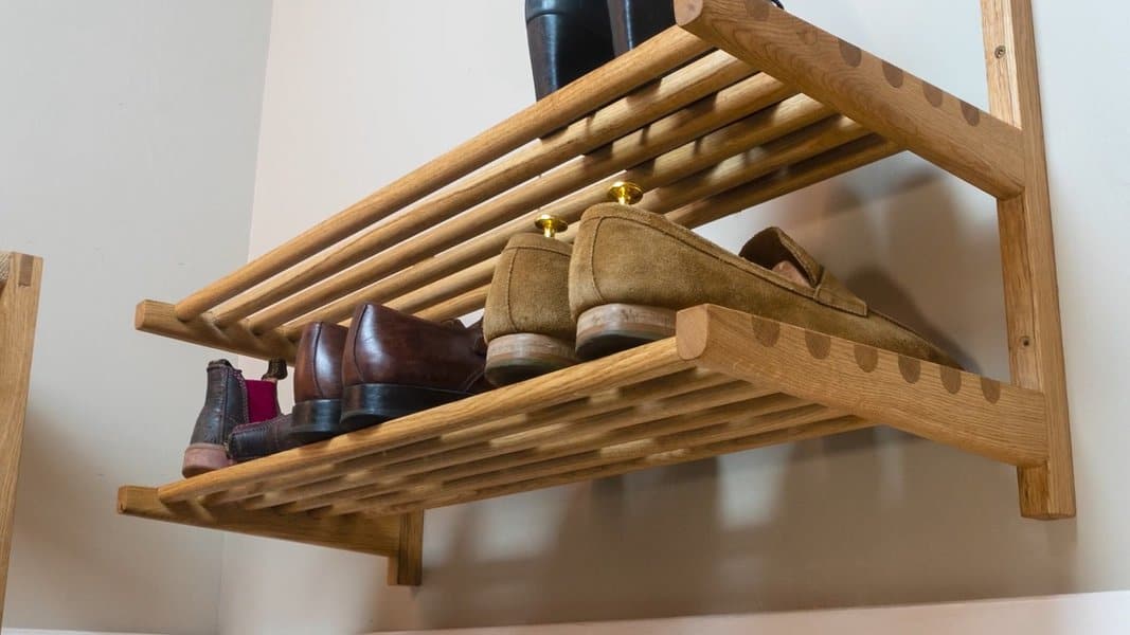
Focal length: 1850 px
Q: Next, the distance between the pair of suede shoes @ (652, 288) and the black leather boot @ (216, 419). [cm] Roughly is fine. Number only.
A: 70
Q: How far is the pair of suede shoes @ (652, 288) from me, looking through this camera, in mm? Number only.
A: 1309
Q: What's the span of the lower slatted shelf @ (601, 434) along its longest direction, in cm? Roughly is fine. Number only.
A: 72
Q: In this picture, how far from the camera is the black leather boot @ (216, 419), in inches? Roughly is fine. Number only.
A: 73
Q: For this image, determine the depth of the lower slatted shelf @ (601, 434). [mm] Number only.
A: 1485
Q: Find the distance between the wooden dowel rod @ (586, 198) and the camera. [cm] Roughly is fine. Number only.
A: 164
